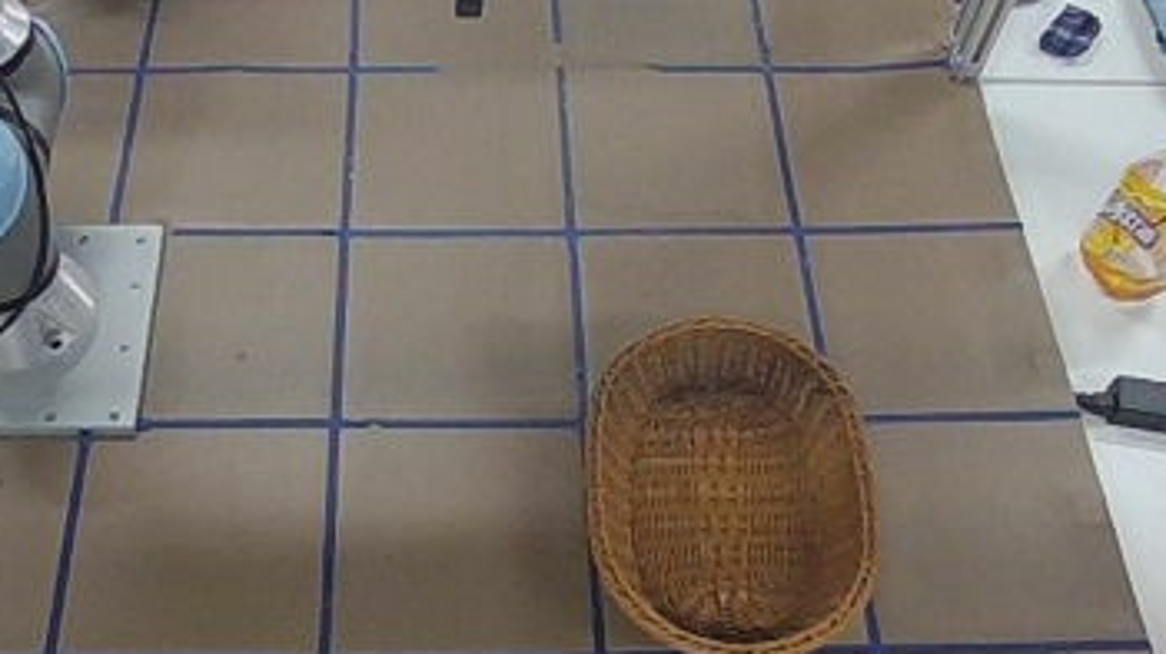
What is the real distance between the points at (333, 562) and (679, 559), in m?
0.312
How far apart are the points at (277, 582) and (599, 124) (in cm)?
65.6
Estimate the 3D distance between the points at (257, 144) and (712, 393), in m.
0.583
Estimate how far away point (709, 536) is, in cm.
109.8
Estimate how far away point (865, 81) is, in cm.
140.4
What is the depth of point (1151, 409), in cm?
125.5
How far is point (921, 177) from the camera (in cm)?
133.7
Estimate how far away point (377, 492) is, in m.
1.146
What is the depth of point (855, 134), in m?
1.362
